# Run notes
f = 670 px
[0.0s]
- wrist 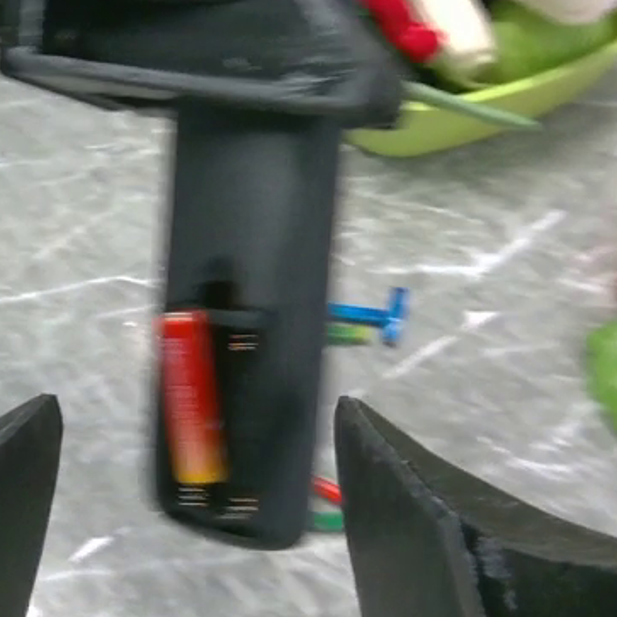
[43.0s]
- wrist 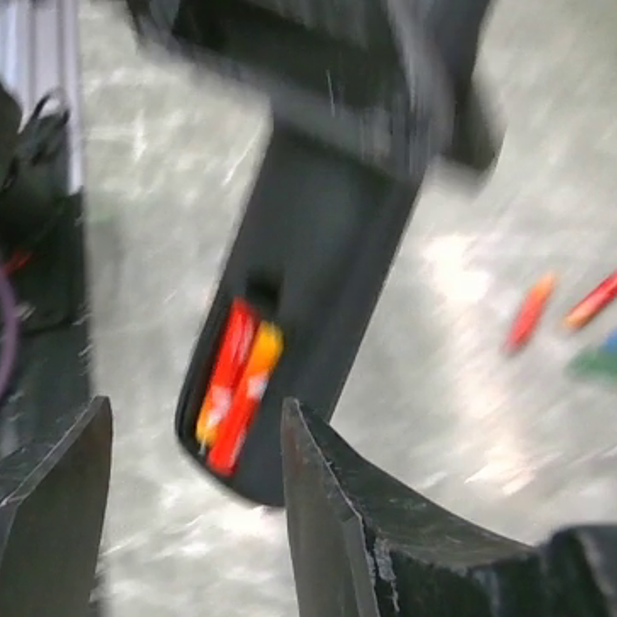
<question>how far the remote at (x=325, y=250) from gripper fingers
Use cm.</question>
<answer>5.5 cm</answer>
